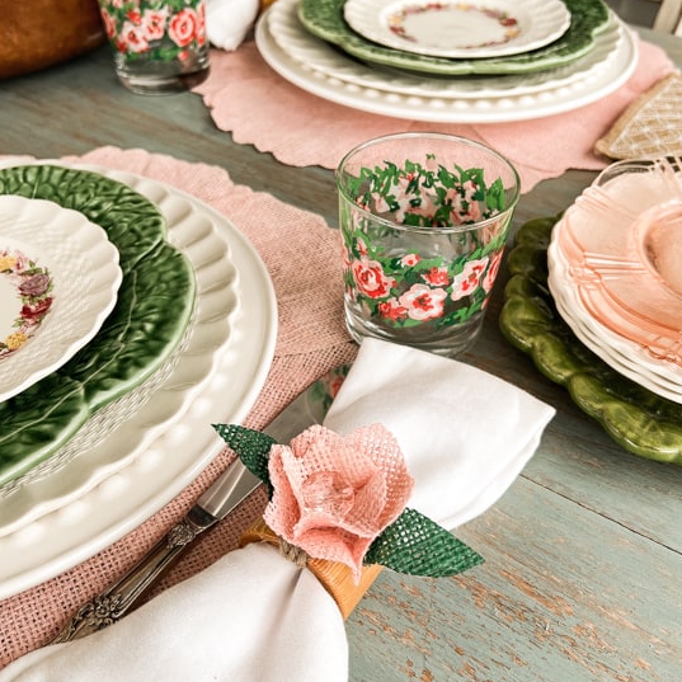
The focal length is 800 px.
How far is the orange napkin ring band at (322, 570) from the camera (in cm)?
33.6
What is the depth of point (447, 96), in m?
0.684
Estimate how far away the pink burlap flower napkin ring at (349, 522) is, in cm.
33.2
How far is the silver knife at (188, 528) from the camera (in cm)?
39.0
